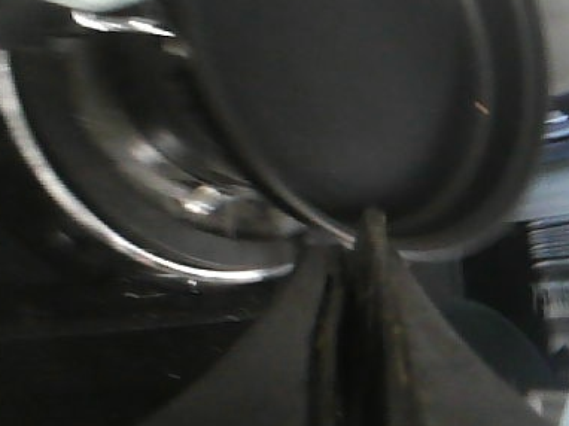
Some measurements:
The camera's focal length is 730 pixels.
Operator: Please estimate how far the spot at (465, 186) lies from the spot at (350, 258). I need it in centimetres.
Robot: 15.7
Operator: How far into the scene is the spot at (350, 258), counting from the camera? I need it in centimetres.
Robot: 11.6
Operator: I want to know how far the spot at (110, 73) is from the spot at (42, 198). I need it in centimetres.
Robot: 4.6
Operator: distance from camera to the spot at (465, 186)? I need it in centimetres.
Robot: 26.3
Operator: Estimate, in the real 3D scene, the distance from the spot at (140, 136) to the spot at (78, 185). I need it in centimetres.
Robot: 2.6
